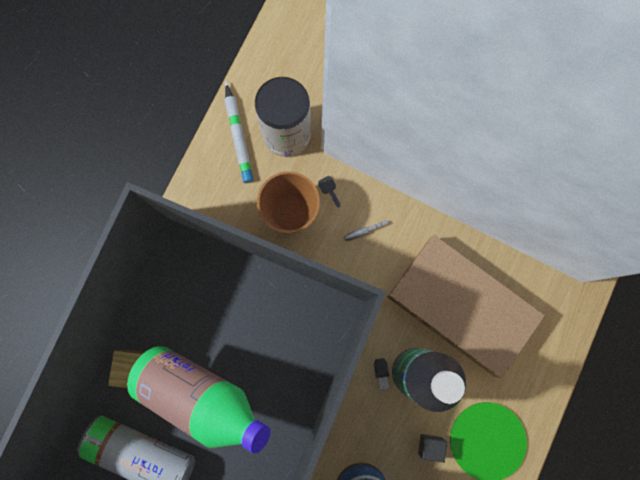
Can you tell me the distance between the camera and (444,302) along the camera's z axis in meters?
0.746

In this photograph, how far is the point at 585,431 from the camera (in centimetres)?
152.8

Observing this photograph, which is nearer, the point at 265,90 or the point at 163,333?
the point at 265,90

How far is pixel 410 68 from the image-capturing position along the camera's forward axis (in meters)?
0.470

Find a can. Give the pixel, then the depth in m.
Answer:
(132, 453), 0.699 m

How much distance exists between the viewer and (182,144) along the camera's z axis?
1.632 meters

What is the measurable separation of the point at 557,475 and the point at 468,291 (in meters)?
1.026

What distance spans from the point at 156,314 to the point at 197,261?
0.087 metres

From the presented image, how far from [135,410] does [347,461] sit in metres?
0.280

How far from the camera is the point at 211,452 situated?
2.460ft

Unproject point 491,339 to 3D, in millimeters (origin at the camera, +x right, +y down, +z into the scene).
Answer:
(216, 125, 740)

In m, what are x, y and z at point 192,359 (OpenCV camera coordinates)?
(-0.166, 0.156, 0.766)

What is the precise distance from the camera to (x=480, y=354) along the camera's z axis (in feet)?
2.418

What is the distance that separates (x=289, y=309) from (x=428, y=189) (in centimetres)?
23.8

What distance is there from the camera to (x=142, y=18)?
1.685m

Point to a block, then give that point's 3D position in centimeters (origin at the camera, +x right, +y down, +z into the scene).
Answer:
[432,448], at (13.8, 25.7, 72.4)

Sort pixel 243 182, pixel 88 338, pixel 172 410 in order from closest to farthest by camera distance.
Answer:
pixel 172 410 → pixel 88 338 → pixel 243 182

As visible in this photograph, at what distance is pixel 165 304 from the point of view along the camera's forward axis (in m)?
0.777

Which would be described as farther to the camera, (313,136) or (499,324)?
(313,136)
